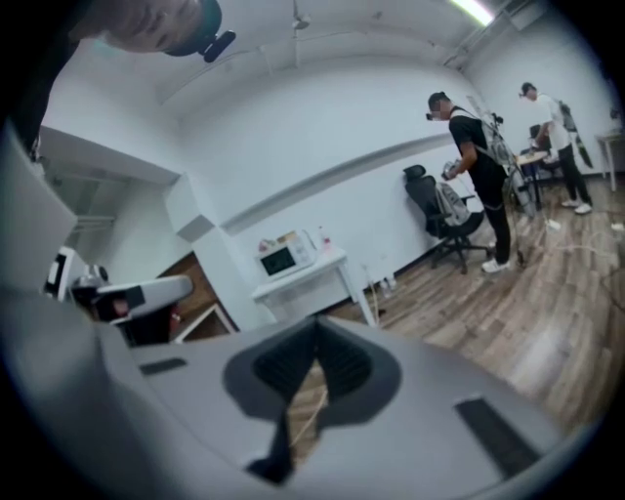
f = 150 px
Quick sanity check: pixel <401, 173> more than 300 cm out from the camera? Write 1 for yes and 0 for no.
0
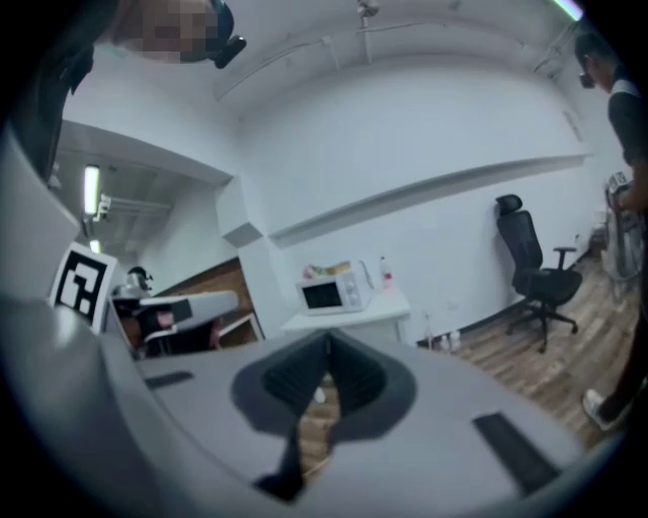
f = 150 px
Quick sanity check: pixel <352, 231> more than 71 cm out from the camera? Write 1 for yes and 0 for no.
1
